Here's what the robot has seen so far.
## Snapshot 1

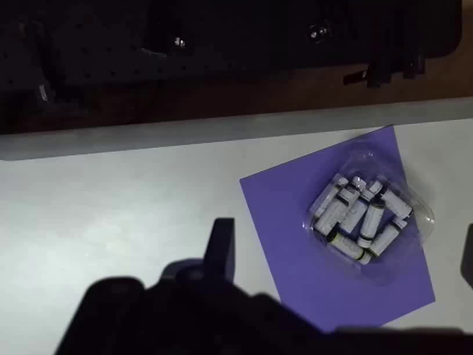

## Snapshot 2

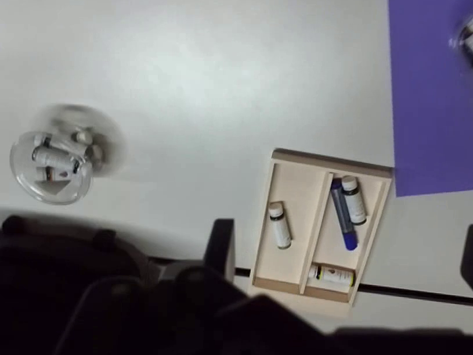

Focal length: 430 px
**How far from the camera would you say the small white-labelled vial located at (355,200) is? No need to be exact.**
I'd estimate 63 centimetres.

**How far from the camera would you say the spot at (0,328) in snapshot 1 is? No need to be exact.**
Its depth is about 63 centimetres.

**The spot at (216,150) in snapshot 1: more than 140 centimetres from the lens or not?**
no

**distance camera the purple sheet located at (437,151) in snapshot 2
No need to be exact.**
Close to 60 centimetres.

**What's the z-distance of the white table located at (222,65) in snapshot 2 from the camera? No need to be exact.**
Roughly 60 centimetres from the viewpoint.

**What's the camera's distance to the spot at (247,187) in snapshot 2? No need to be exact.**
The camera is 68 centimetres from the spot at (247,187) in snapshot 2.

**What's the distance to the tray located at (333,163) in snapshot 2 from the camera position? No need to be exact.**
Depth: 63 centimetres.

